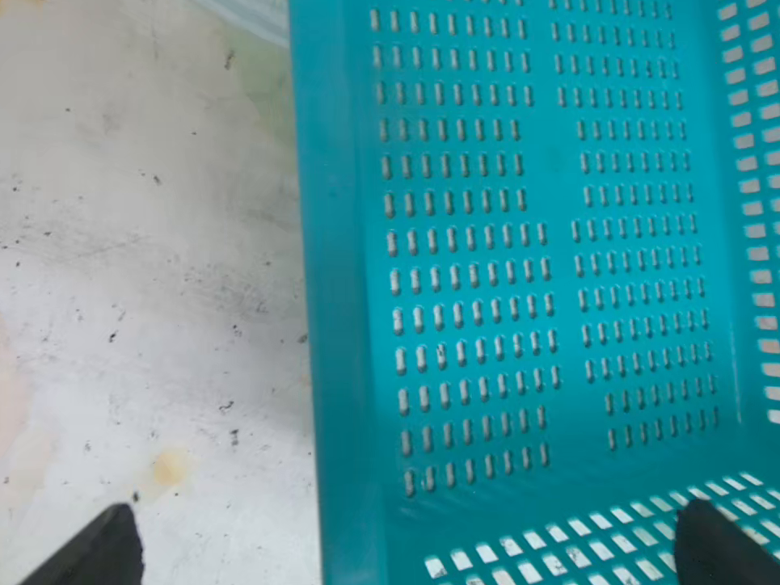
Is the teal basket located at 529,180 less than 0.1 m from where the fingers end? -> No
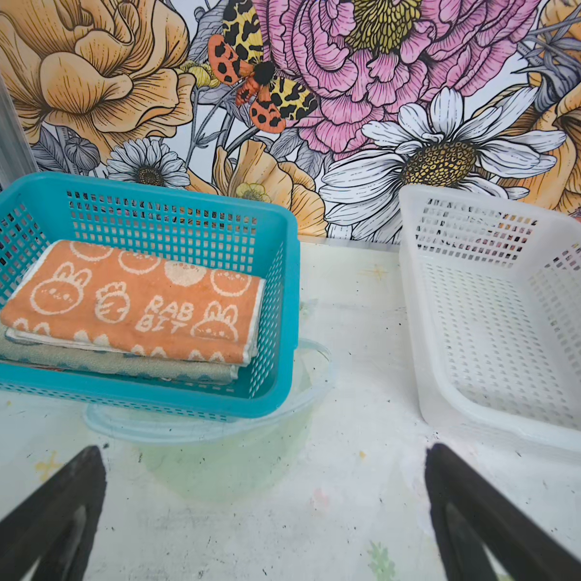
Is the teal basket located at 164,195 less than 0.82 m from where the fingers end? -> Yes
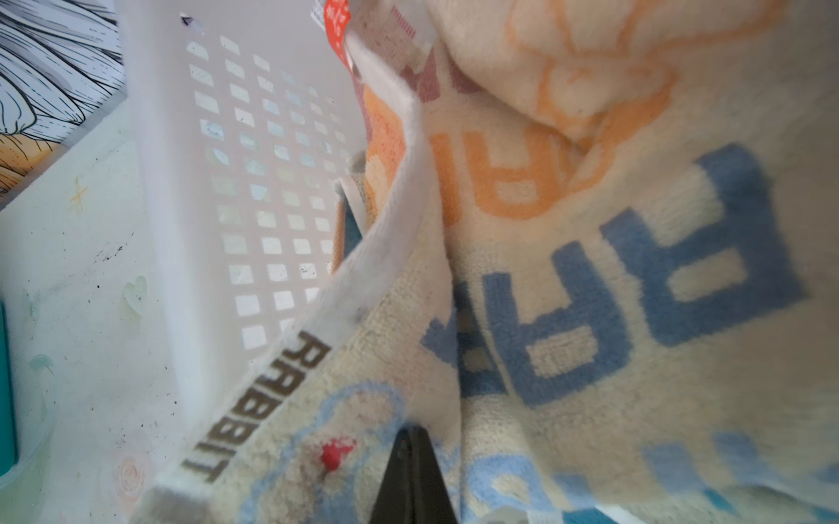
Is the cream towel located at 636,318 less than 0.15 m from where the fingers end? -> Yes
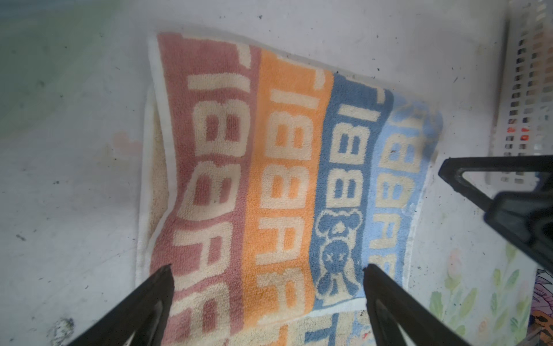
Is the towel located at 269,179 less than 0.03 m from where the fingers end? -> No
